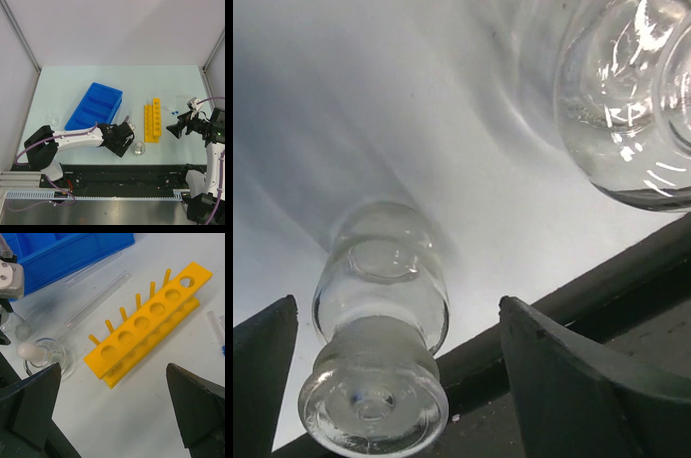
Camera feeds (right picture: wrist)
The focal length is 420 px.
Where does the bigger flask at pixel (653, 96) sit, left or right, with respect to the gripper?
Right
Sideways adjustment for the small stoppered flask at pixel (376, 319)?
0.5 cm to the left
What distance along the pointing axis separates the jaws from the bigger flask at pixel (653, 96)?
1.2 cm
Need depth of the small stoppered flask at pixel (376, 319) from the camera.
11.8 cm
